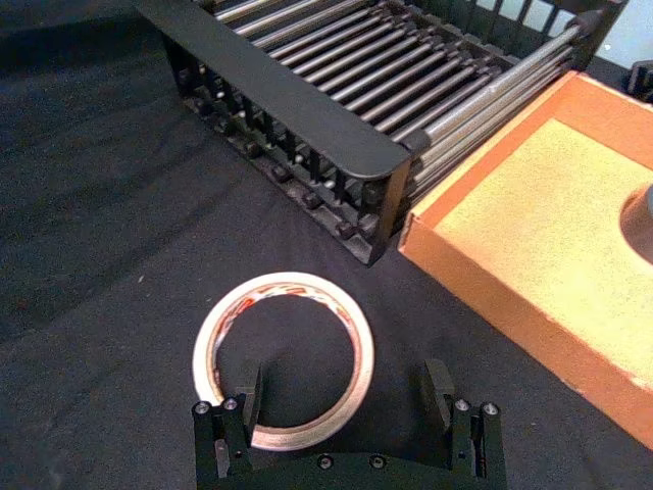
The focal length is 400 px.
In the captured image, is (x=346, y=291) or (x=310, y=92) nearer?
(x=310, y=92)

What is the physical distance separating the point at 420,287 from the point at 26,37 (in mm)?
439

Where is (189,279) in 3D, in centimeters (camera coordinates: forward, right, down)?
(24.1, -8.4, 1.7)

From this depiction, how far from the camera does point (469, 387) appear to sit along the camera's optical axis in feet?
0.68

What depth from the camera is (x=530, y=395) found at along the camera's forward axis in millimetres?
207

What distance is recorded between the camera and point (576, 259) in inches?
9.93

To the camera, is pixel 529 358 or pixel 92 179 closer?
pixel 529 358

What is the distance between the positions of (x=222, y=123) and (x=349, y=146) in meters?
0.16

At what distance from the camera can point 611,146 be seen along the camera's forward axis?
0.31 meters

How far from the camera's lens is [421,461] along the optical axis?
18.8cm

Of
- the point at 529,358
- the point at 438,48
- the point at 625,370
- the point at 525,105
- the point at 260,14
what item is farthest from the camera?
the point at 438,48

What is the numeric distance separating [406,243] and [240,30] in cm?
21.7

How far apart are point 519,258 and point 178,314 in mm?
210

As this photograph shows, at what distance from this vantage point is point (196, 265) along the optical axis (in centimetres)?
24.6

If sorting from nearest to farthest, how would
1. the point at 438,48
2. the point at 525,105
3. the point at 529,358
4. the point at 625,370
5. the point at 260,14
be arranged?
the point at 625,370 → the point at 529,358 → the point at 525,105 → the point at 260,14 → the point at 438,48

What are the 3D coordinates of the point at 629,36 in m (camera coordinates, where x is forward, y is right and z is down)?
(0.360, 0.271, -0.194)

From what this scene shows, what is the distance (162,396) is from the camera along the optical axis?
7.94 inches

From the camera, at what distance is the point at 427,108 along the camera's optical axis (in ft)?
1.07

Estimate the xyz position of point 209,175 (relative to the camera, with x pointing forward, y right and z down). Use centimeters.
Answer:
(28.9, -8.6, -5.5)

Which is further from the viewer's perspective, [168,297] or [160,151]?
[160,151]

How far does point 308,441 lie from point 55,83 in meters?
0.36

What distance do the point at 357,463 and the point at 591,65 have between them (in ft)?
1.40

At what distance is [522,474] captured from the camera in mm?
186
